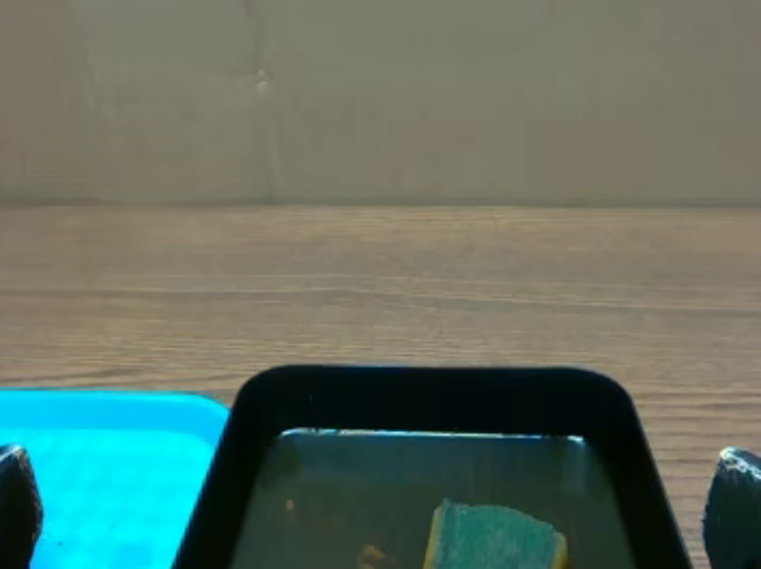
Suppose the sponge stays put and the gripper edges right from the camera's view. Does the gap between them shrink?
A: no B: yes
=> B
Which way should the gripper drift, left or right, to steer clear of the turquoise tray at 119,445?
A: left B: right
=> B
